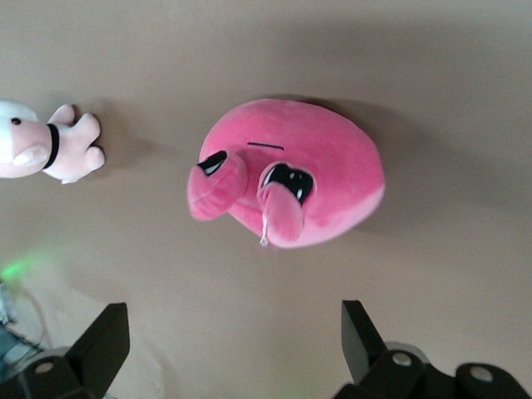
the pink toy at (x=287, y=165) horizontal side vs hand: Right
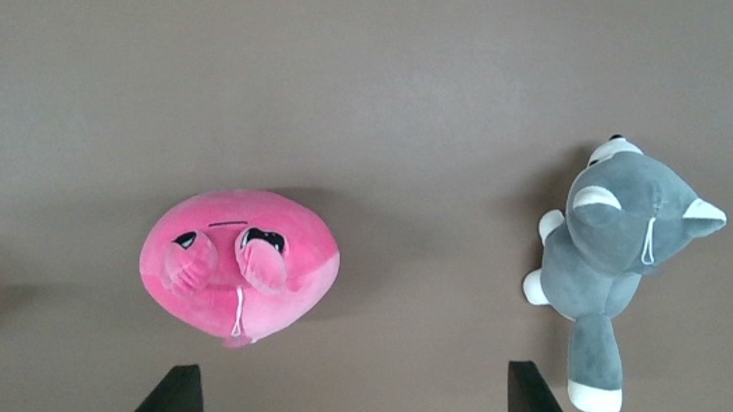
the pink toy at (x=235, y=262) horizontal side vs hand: Left
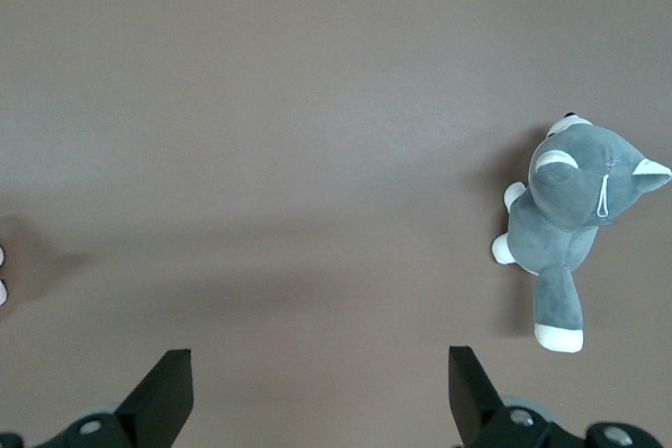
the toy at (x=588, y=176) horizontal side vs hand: Right
